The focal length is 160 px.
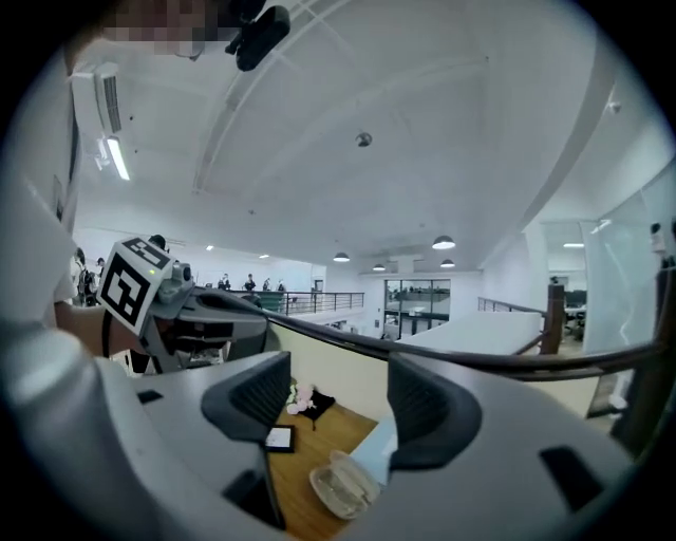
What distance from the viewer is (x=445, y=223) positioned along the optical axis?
14.085 ft

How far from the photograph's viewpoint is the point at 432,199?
11.217 feet

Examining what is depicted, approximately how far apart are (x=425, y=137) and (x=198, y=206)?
5221 mm

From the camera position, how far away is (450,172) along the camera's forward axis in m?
2.52

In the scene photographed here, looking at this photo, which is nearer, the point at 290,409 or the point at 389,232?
the point at 290,409

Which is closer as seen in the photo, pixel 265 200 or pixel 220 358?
pixel 220 358

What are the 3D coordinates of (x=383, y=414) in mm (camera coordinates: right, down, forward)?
(163, 513, 451)

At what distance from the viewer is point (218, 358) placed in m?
1.27

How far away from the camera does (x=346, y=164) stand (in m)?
2.74

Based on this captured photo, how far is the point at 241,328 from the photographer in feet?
0.56

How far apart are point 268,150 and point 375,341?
11.119 feet

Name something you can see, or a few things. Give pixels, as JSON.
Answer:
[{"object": "small dark-framed card", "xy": [280, 439]}]

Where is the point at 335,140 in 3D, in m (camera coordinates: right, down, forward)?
(-0.056, -2.201, 2.192)

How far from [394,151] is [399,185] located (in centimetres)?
94.9

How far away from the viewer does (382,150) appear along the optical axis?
2341 millimetres

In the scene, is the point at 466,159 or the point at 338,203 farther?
the point at 338,203

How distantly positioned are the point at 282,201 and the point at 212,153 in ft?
7.09

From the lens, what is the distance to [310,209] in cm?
440.7
